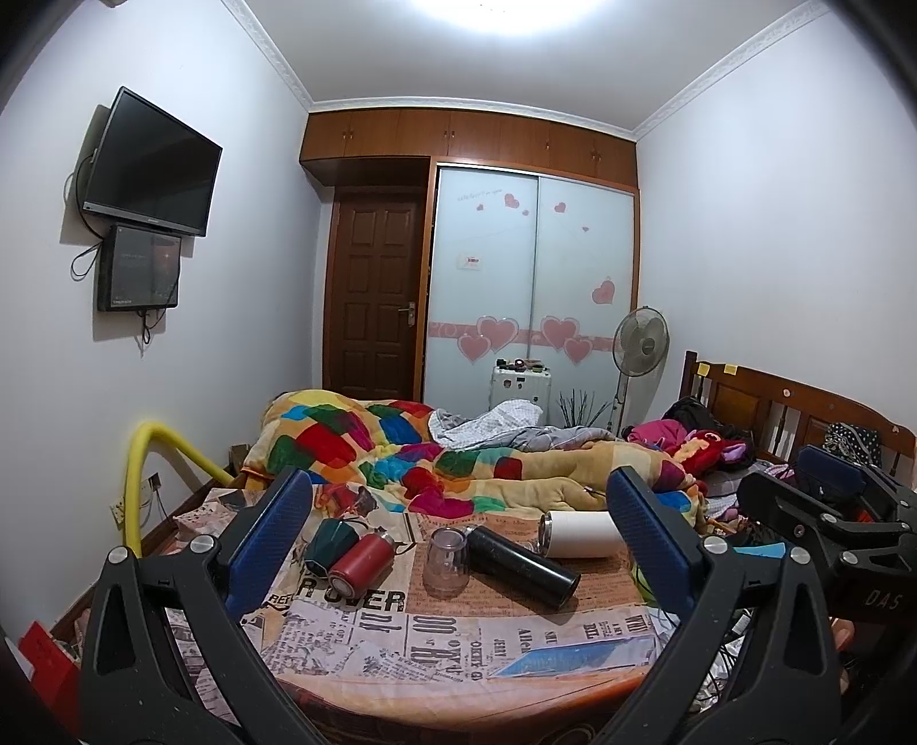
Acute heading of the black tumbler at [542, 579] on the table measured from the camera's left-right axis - 41 deg
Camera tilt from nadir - 78 deg
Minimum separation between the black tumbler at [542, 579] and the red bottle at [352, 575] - 0.118 m
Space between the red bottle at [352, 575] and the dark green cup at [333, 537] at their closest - 0.010 m
